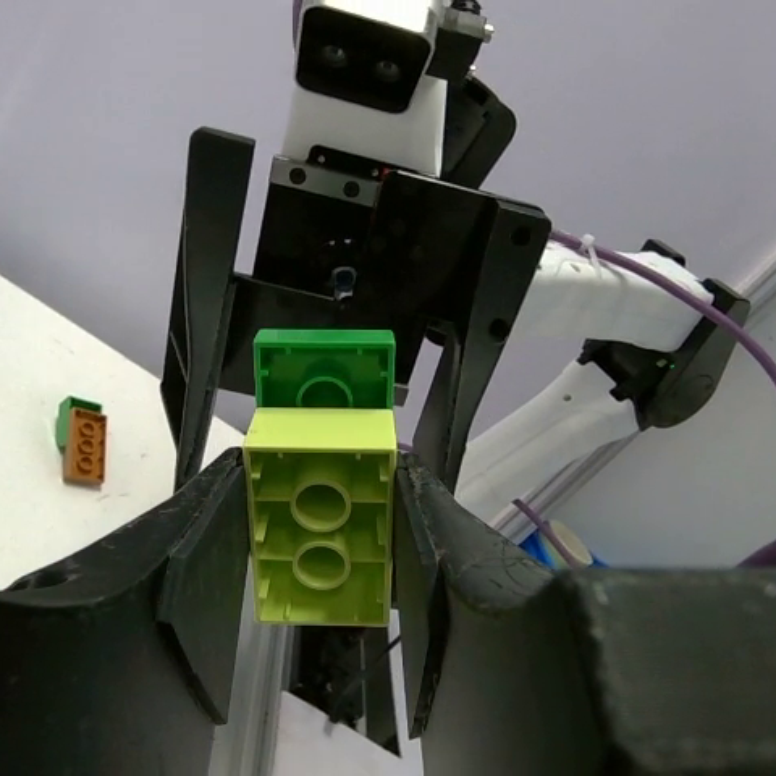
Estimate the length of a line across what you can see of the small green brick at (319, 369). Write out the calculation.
True size ≈ 3.2 cm
Edges: (254, 369), (393, 369)
Size in pixels = 393 - 254 = 139 px
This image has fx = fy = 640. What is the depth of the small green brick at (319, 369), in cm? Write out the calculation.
Distance = focal length * true size / size in pixels = 640 * 3.2 / 139 = 14.7 cm
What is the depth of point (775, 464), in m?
0.907
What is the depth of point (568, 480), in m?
0.885
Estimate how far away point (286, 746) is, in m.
0.460
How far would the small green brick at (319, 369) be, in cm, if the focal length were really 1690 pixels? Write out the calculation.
Distance = focal length * true size / size in pixels = 1690 * 3.2 / 139 = 38.9 cm
